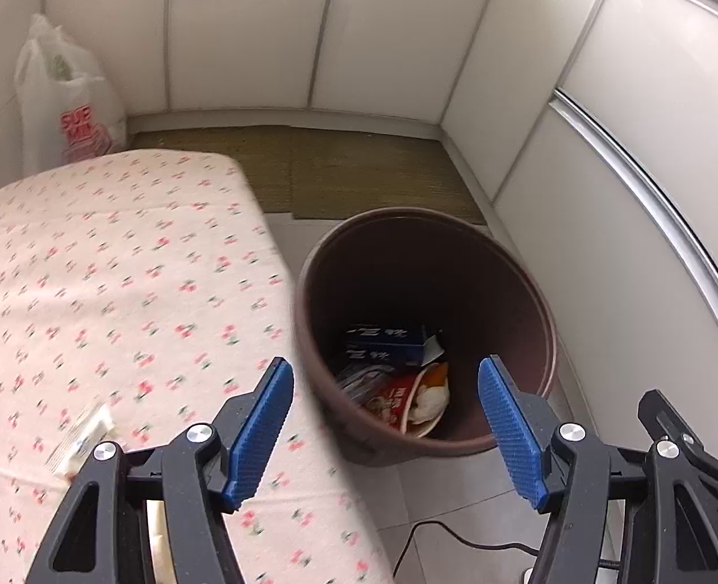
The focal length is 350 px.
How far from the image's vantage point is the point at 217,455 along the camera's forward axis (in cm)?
7.3

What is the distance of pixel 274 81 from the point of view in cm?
77.6

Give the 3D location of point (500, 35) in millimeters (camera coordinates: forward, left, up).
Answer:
(619, -325, 610)

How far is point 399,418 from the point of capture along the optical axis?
1.386ft

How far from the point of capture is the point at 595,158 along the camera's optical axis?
0.443m

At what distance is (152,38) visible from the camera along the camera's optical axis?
1.890 ft

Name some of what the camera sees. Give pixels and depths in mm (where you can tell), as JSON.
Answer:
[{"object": "dark brown bin", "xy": [530, 310], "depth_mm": 340}, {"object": "small pale wrapper", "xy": [84, 440]}, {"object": "white plastic bag", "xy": [67, 111]}, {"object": "blue box", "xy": [385, 344], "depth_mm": 454}, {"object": "red wrapper", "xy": [393, 401], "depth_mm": 445}, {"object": "pink cherry-print cloth", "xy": [109, 287], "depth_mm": 277}]

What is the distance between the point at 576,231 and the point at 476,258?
0.270 metres

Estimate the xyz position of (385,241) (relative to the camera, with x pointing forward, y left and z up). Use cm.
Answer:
(38.2, -2.9, 5.5)

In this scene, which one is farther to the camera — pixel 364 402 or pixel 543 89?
pixel 543 89

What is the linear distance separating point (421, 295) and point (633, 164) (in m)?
0.375

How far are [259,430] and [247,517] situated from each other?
0.572ft

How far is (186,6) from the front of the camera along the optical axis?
0.537 meters

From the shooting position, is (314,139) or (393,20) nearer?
(393,20)

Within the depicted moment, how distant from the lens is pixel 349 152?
0.909 meters

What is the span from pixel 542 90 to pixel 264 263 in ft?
1.997

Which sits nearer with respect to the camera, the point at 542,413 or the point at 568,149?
the point at 542,413

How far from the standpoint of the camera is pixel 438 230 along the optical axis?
15.05 inches
